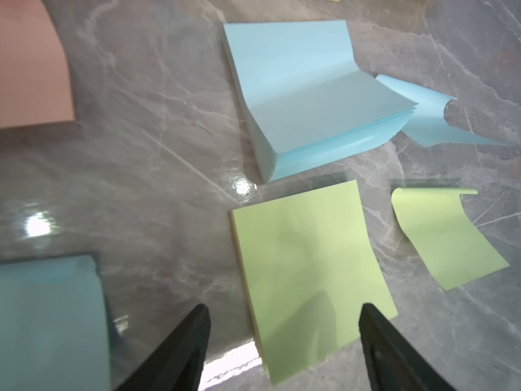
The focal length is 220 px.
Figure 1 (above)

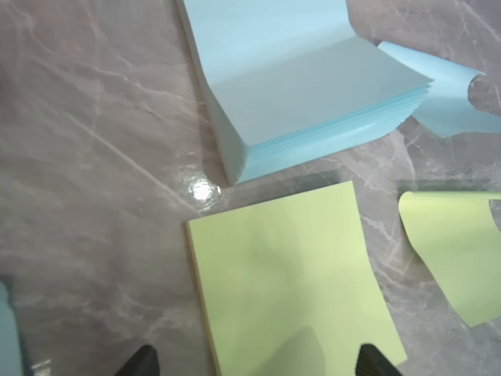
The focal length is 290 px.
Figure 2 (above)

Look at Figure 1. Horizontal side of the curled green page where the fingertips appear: left
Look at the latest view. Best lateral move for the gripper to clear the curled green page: left.
